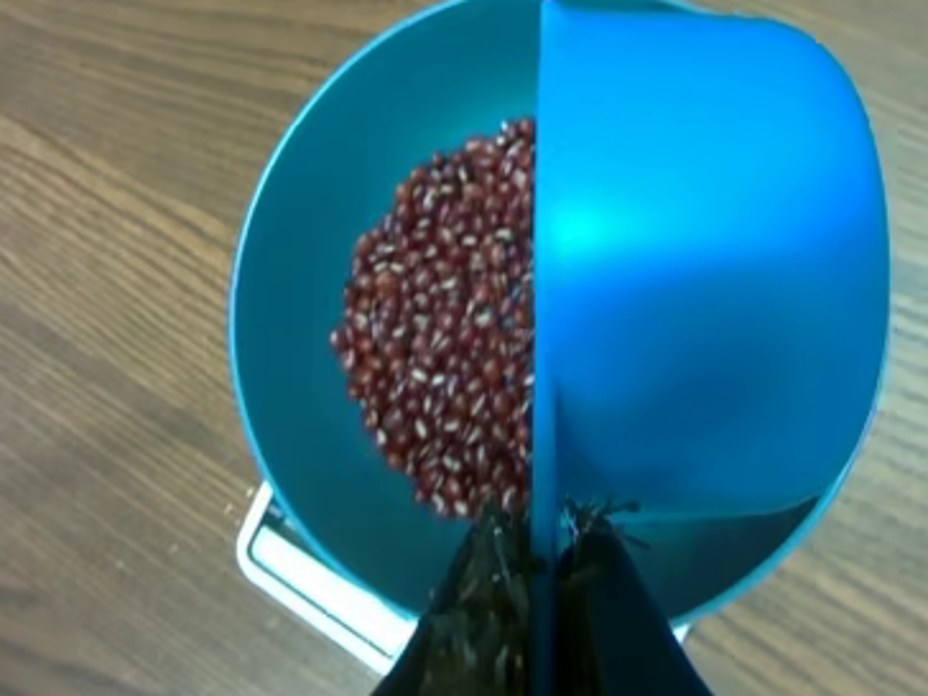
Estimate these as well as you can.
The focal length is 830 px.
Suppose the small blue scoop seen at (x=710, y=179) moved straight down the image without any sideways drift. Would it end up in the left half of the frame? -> no
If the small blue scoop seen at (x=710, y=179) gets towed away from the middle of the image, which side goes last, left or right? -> left
